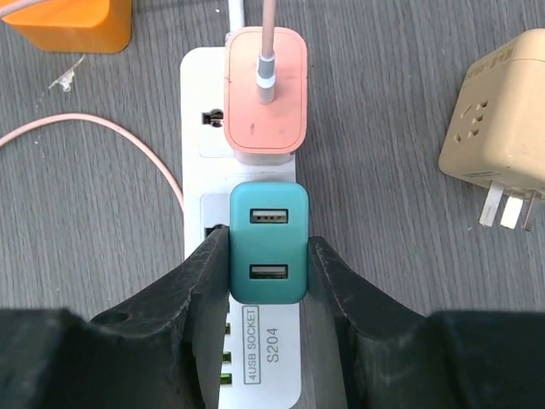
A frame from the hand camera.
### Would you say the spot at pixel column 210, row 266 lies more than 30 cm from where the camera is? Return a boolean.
False

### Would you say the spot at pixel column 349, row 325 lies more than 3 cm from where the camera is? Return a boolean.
True

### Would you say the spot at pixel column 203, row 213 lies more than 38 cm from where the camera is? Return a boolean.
False

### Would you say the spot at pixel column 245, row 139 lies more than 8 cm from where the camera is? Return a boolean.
True

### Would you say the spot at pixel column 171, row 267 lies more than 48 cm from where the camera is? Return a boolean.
False

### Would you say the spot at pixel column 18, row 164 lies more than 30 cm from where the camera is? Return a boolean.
False

